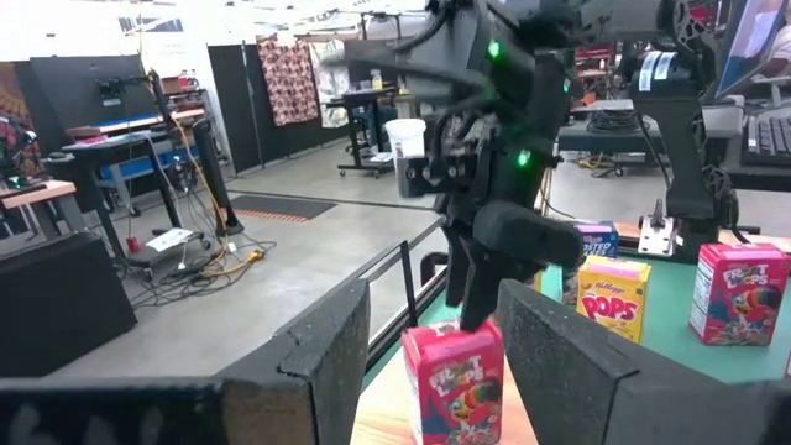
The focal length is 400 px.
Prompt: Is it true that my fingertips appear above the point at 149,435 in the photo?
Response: yes

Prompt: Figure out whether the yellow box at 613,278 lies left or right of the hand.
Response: right

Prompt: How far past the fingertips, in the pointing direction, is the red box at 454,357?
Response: 14.8 centimetres

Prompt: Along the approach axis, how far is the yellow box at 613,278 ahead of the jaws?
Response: 31.4 centimetres

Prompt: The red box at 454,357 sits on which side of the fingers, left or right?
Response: right

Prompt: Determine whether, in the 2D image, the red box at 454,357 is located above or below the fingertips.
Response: below

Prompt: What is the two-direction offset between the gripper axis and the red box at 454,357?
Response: 3.0 centimetres right, then 13.6 centimetres down

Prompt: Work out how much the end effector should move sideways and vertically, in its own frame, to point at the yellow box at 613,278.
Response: 23.5 centimetres right, then 15.8 centimetres down

